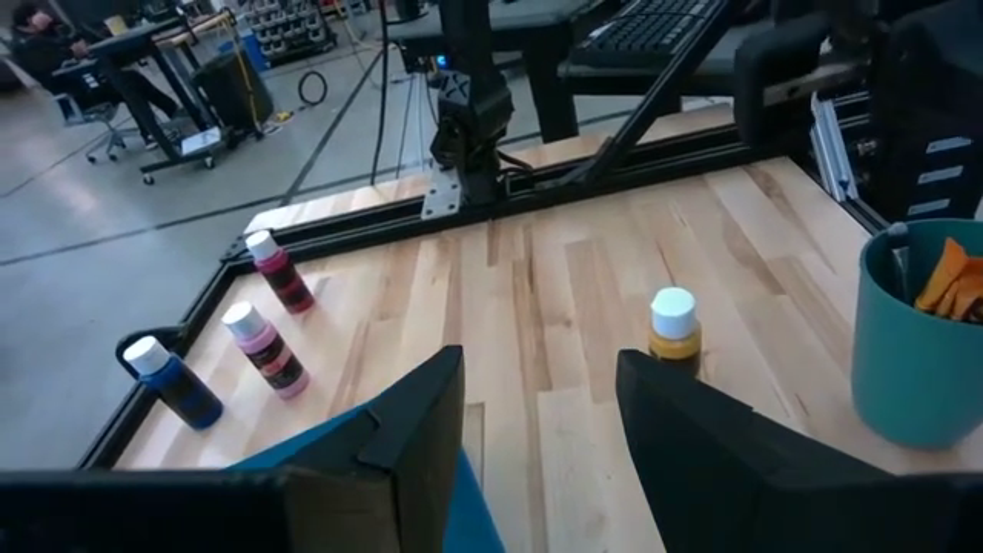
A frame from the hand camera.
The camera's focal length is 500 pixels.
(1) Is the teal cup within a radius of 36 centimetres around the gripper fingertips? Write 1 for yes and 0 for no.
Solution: 1
